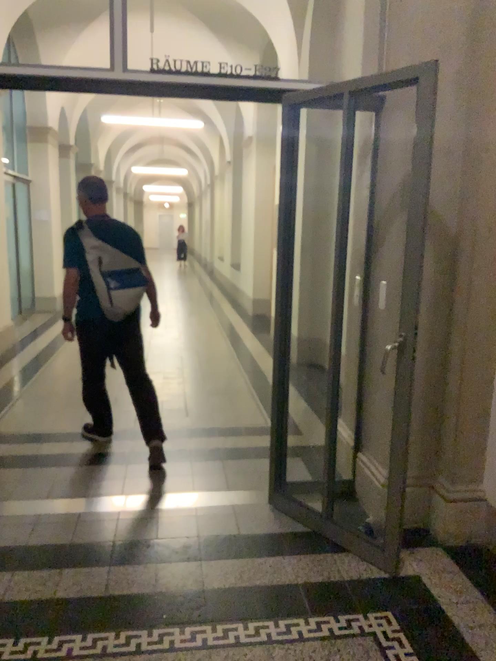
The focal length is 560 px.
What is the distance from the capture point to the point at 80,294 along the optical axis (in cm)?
340

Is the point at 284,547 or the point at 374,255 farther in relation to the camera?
the point at 374,255

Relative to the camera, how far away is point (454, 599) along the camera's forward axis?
227 cm

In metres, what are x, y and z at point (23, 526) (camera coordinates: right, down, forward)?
(-1.10, 1.00, 2.73)

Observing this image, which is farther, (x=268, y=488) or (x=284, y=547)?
(x=268, y=488)

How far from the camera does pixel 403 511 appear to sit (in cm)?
281

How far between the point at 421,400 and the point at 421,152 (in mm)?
1268

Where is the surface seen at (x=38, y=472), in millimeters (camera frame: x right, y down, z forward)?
(-1251, 897, 3342)

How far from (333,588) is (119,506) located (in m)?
1.22

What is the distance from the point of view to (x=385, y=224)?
9.19 ft

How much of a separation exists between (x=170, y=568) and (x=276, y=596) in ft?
1.58

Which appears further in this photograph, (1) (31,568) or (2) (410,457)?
(2) (410,457)

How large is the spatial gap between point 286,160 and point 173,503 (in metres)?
1.92

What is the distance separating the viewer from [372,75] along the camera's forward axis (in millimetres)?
2277

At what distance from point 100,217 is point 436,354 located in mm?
2145

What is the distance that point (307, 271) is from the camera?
179 inches

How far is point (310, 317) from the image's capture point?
4484 millimetres

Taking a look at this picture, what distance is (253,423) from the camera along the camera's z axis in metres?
4.27

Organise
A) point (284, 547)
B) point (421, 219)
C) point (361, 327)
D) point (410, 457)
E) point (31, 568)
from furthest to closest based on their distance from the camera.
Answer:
point (361, 327) > point (410, 457) > point (284, 547) > point (31, 568) > point (421, 219)

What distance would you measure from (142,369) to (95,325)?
403 mm

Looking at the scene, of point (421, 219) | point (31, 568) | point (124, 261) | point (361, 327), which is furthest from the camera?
point (124, 261)

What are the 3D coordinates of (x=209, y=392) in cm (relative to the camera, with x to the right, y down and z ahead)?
(-33, 61, 488)

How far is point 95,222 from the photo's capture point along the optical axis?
135 inches
